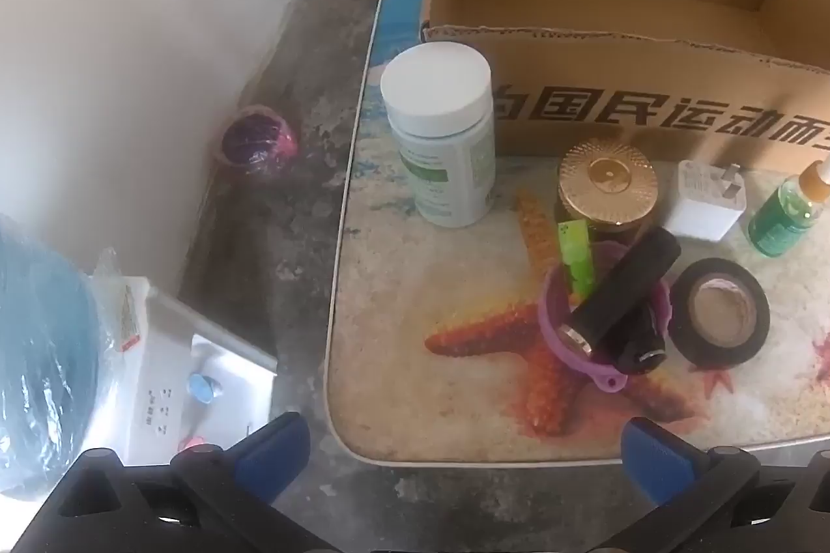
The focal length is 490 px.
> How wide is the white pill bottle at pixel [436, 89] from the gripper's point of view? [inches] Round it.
2 in
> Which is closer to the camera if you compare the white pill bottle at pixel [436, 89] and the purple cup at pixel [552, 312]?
the white pill bottle
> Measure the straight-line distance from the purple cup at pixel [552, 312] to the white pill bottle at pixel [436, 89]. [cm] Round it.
12 cm
